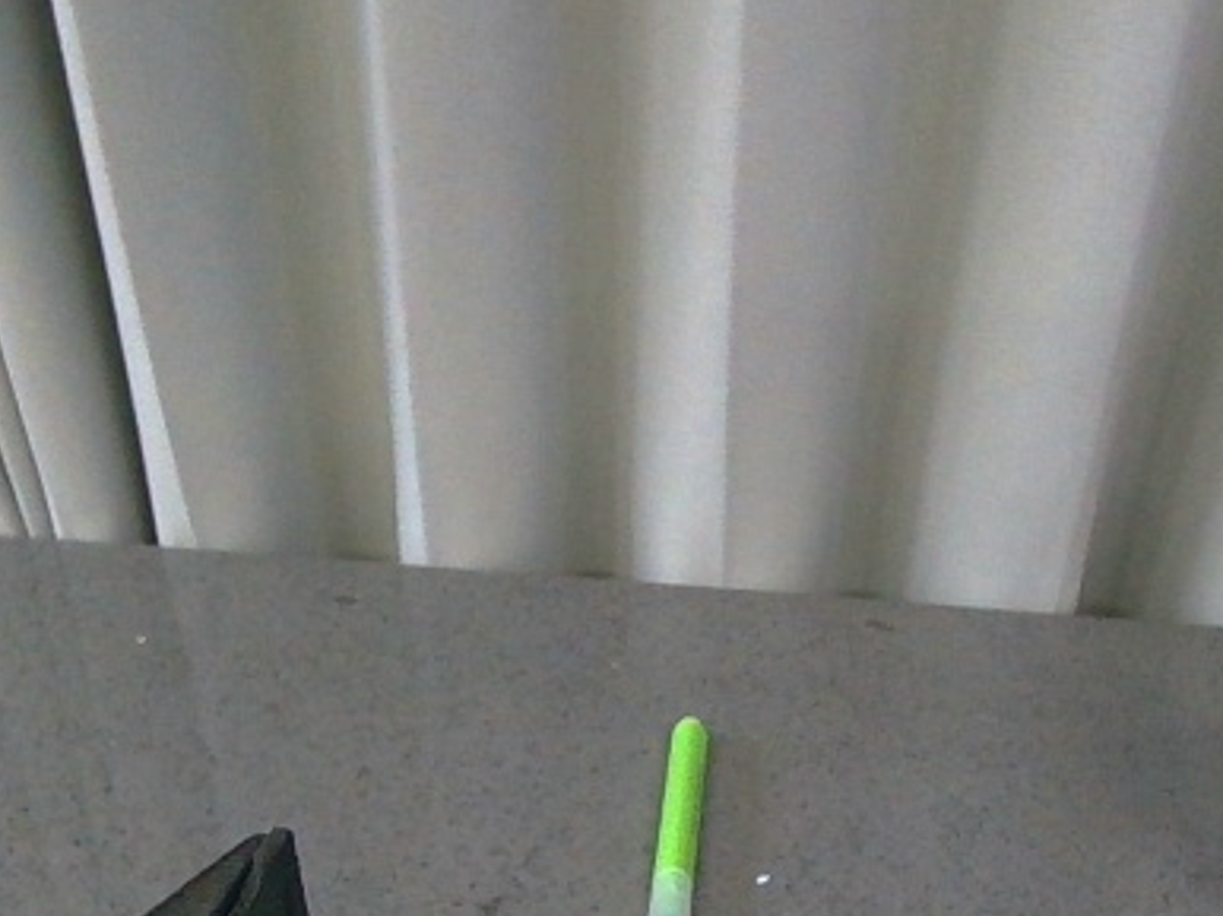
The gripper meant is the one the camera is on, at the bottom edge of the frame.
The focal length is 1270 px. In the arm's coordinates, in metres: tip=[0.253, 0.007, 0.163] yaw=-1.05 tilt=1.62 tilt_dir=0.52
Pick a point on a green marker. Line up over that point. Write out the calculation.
Green marker: at (670, 911)
Going straight down, the gripper lands: below the picture
Gap right in the picture ≈ -0.006 m
Gap up in the picture ≈ 0.283 m
Picture right, in the arm's axes = (cos(yaw), sin(yaw)) = (cos(-1.05), sin(-1.05)) = (0.498, -0.867)
Picture up, in the arm's axes = (-sin(yaw), cos(yaw)) = (0.867, 0.498)
Move = gap right * picture right + gap up * picture up = -0.006 * (0.498, -0.867) + 0.283 * (0.867, 0.498) = (0.242, 0.146) m
Goal = tip + move = (0.253, 0.007) + (0.242, 0.146) = (0.495, 0.153) m
Distance to move = sqrt(0.242^2 + 0.146^2) = 0.283 m
Already lined up (within 0.02 m)? 0.283 >= 0.02, so no
